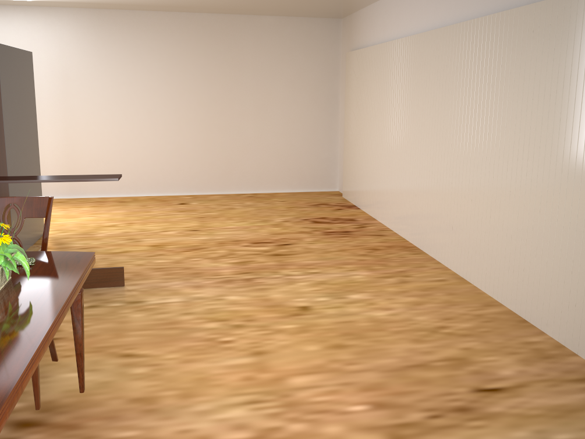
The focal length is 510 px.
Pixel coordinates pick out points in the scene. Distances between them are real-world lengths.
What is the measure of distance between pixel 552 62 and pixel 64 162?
5954 millimetres

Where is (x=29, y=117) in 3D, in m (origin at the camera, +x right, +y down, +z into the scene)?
(-2.40, -0.93, 4.65)

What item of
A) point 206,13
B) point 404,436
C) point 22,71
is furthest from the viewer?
point 206,13

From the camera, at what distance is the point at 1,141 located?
396 centimetres

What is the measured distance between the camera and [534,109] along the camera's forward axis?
10.1 ft

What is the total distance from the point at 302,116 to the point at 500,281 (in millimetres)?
4335

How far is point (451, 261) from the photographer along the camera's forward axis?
4.20 metres

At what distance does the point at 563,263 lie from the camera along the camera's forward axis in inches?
115

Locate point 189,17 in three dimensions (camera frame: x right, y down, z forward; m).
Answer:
(-1.37, -2.67, 6.63)

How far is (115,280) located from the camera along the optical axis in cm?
376

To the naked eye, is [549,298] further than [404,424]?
Yes

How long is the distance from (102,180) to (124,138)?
3.56 m

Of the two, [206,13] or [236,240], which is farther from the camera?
[206,13]

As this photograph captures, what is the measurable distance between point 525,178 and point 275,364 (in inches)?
74.9

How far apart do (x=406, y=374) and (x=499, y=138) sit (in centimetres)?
175

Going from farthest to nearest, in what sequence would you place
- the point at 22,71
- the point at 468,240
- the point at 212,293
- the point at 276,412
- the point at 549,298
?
1. the point at 22,71
2. the point at 468,240
3. the point at 212,293
4. the point at 549,298
5. the point at 276,412

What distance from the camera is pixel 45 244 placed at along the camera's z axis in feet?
7.18

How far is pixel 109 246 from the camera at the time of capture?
475 centimetres

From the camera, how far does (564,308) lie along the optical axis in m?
2.95

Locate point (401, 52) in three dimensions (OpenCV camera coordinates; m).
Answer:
(1.07, -1.64, 4.95)

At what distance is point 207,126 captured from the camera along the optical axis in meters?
7.02

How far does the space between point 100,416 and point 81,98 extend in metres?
5.31

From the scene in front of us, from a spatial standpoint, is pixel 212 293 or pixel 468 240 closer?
pixel 212 293
